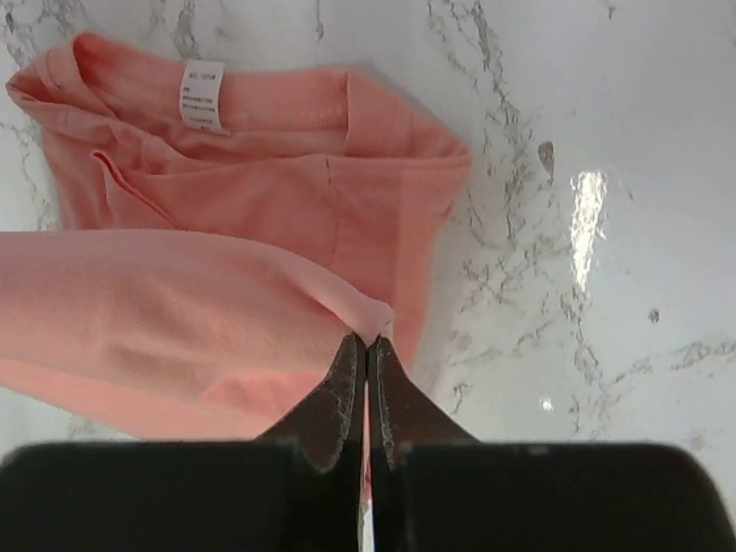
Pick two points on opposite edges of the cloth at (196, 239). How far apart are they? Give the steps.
Actual span ≈ 22.2 cm
Opposite edges: (60, 199), (427, 307)
Apparent span = √((427 - 60)² + (307 - 199)²) = 383 px
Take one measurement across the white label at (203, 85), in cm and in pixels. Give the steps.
Actual span ≈ 3.4 cm
Opposite edges: (203, 61), (203, 129)
Apparent span = 129 - 61 = 68 px
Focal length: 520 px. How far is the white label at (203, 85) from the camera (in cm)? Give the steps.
Depth = focal length · actual span / apparent span = 520 · 3.4 / 68 = 26.0 cm
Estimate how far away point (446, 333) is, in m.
0.282
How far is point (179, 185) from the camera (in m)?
0.270
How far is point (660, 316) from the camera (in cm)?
24.8
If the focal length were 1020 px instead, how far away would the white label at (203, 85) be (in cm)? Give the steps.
Depth = focal length · actual span / apparent span = 1020 · 3.4 / 68 = 51.0 cm
